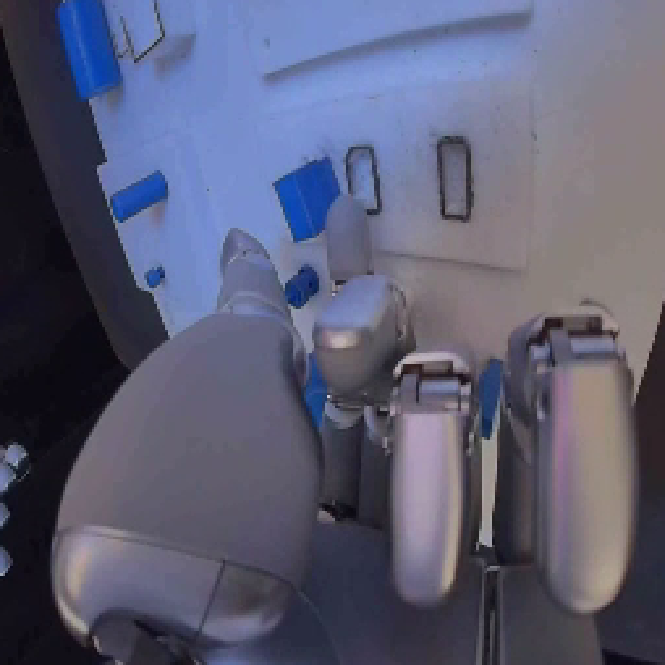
**the depth at pixel (242, 64), in centimetres?**
Approximately 14.8 cm.

**Between pixel (242, 64) and pixel (352, 64), what's the distance, in centimetres?**
Approximately 6.0 cm.

**Estimate, in the real 3D scene, the distance from pixel (215, 108) to pixel (532, 58). (Unit: centimetres)**
Approximately 15.2 cm.

**What's the depth to pixel (215, 108), in centimetres?**
Approximately 17.0 cm.

**Of pixel (352, 64) and pixel (532, 58), which is a longer way from the camera?**
Pixel (352, 64).

**Compute the norm of the vector from pixel (493, 265) to pixel (325, 166). (Unit: centimetres)**
Approximately 7.2 cm.

